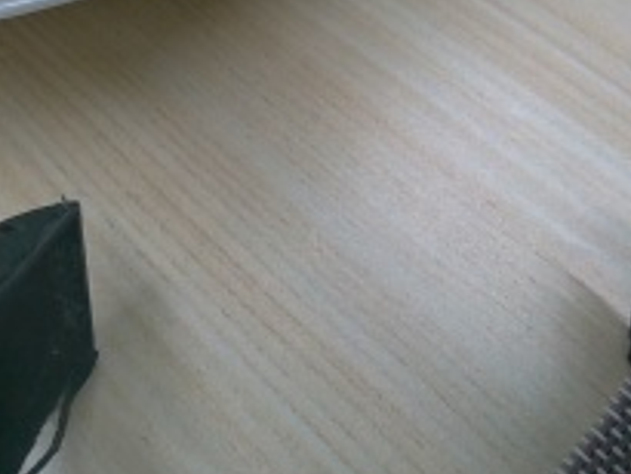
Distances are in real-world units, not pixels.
distance from point (346, 463) to point (500, 78):
7 centimetres
distance between point (469, 392) and point (389, 235):
3 centimetres
point (244, 235) distance from viewpoint:
11 centimetres
